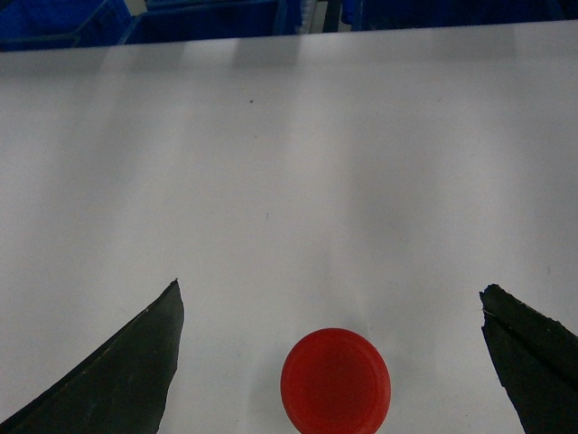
Q1. With the point at column 315, row 419 as zero, what's the depth of the point at column 411, row 258?
A1. around 9.9 cm

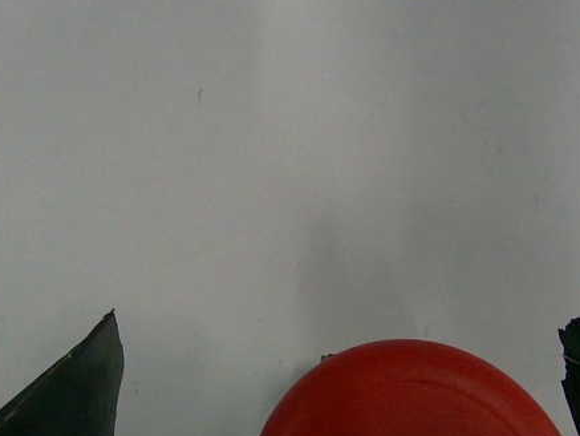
Q2. With the point at column 345, row 370 as zero, what's the depth of the point at column 402, row 121?
A2. around 8.6 cm

